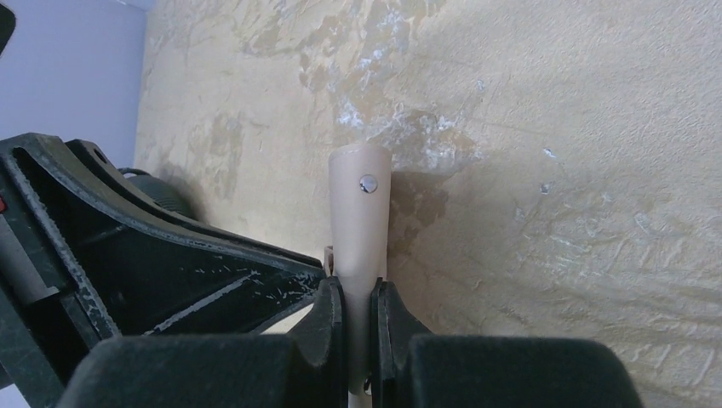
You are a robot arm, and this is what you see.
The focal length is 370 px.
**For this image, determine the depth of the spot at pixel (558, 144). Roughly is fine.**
14 centimeters

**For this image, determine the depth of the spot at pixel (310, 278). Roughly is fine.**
16 centimeters

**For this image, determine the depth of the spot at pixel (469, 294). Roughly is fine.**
16 centimeters

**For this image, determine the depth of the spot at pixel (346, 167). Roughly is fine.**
14 centimeters

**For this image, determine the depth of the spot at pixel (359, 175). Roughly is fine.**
14 centimeters

